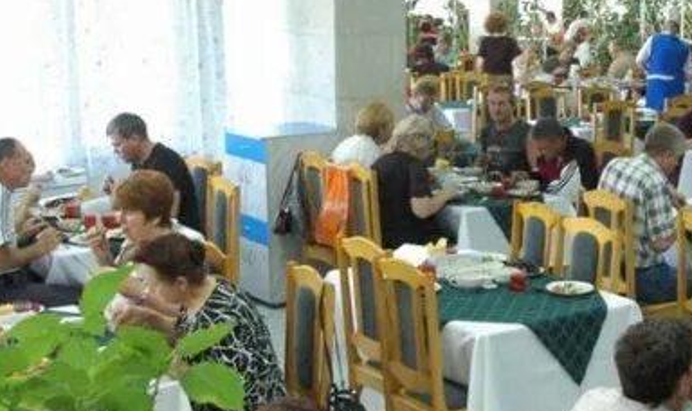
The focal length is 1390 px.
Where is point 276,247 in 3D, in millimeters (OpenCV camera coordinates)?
(-397, 247, 8174)

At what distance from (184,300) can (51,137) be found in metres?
4.88

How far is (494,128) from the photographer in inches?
331

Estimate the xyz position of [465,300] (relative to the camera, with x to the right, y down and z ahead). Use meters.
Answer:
(0.46, 0.36, 5.31)

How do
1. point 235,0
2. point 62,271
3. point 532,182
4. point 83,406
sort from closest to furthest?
point 83,406, point 62,271, point 532,182, point 235,0

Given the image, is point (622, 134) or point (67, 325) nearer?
point (67, 325)

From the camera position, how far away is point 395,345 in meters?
5.19

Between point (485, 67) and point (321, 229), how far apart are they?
246 inches

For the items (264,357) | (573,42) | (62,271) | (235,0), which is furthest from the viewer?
(573,42)

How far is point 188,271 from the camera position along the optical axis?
4158mm

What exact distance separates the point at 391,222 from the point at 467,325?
6.86 feet

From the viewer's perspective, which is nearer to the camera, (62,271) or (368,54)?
(62,271)

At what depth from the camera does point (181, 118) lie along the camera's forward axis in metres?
9.25

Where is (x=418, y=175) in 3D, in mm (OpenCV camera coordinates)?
(365, -148, 6955)

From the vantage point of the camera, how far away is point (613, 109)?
422 inches

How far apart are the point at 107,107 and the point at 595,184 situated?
312 cm

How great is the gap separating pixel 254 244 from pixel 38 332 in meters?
7.13

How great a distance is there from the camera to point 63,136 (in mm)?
8831

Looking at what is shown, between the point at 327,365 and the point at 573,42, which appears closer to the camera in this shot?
the point at 327,365

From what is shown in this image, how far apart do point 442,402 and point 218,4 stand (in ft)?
16.0

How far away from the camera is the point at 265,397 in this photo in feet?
13.8

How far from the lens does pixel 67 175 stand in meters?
8.41

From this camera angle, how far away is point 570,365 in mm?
5124
